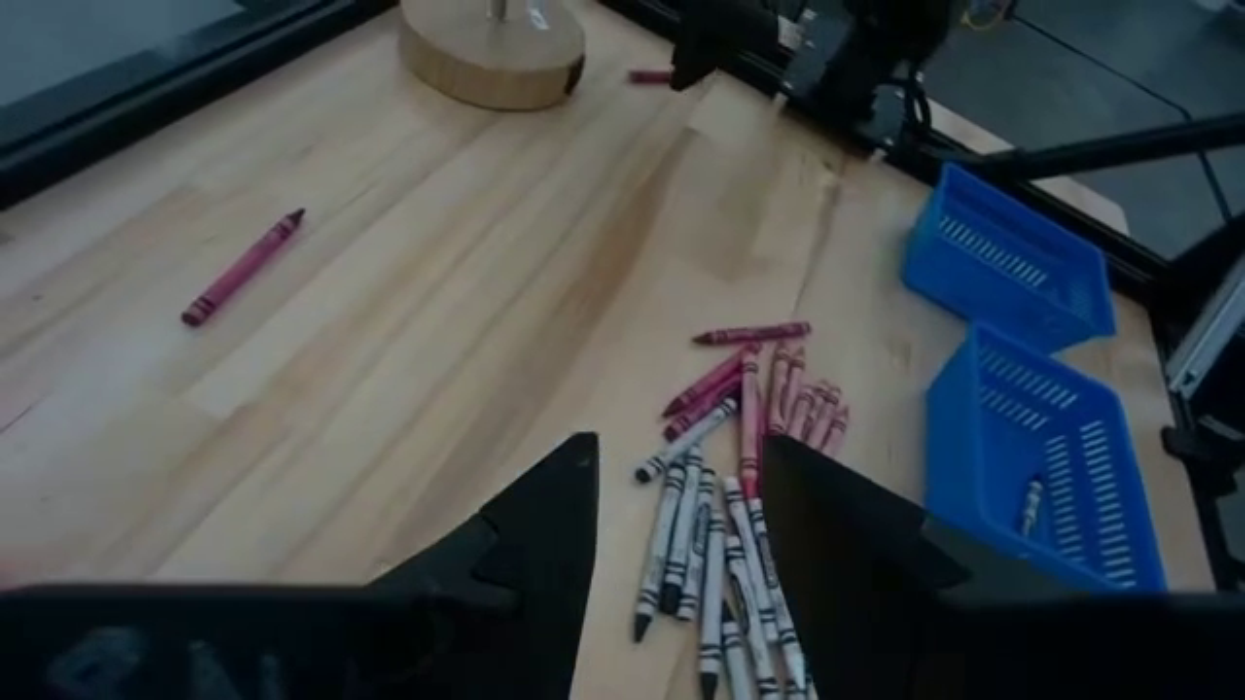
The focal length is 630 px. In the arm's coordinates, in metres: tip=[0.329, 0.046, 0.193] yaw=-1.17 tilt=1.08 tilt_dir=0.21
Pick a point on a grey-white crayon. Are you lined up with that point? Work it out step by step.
Grey-white crayon: pixel (675, 448)
Going straight down, the gripper lands: below the image
Error right in the image: about 0.078 m
Error up in the image: about 0.125 m
Image right, in the arm's axes = (cos(yaw), sin(yaw)) = (cos(-1.17), sin(-1.17)) = (0.390, -0.921)
Image up, in the arm's axes = (-sin(yaw), cos(yaw)) = (0.921, 0.390)
Move = error right * image right + error up * image up = 0.078 * (0.390, -0.921) + 0.125 * (0.921, 0.390) = (0.146, -0.023) m
Target = tip + move = (0.329, 0.046) + (0.146, -0.023) = (0.475, 0.023) m
Length of the move = sqrt(0.146^2 + (-0.023)^2) = 0.148 m
Lined up (within 0.02 m)? 0.148 >= 0.02, so no
